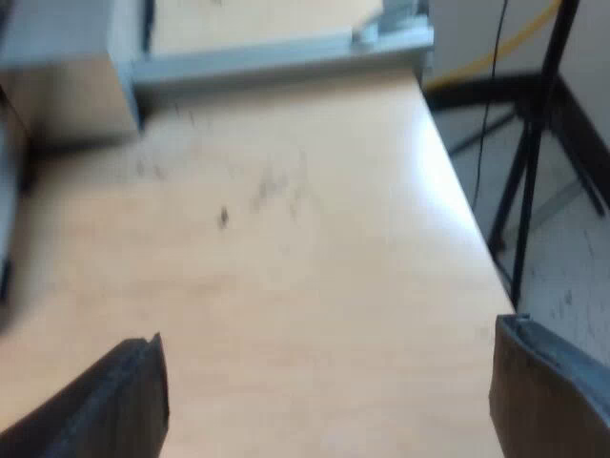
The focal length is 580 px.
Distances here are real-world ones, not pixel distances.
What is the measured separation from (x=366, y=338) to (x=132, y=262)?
6.19 inches

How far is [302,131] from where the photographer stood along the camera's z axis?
44.8 centimetres

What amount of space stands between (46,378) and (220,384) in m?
0.098

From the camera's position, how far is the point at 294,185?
41.2cm

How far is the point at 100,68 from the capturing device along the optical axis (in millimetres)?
399

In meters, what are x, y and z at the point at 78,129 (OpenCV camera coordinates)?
(-0.173, -0.081, 0.433)

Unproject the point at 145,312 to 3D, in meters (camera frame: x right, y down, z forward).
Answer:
(-0.101, 0.044, 0.350)

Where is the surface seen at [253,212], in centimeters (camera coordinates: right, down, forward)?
(-4.1, -1.9, 39.8)

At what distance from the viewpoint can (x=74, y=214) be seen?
40.3 centimetres

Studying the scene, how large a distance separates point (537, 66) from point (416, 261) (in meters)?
1.322

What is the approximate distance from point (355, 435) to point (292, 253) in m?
0.124

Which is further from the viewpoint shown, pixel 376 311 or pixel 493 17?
pixel 493 17

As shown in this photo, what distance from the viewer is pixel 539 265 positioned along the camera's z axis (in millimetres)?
1291

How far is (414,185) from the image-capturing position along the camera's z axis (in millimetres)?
407

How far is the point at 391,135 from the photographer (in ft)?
1.447

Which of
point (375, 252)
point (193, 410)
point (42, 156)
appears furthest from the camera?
point (42, 156)

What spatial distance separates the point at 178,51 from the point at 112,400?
48.7 cm

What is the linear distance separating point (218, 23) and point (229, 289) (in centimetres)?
30.5

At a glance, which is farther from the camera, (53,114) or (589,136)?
(589,136)

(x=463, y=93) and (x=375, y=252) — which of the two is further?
(x=463, y=93)

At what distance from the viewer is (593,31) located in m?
1.314

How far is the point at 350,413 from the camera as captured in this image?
304mm

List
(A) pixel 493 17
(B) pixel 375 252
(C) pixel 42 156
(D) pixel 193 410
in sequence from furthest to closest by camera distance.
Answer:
(A) pixel 493 17
(C) pixel 42 156
(B) pixel 375 252
(D) pixel 193 410
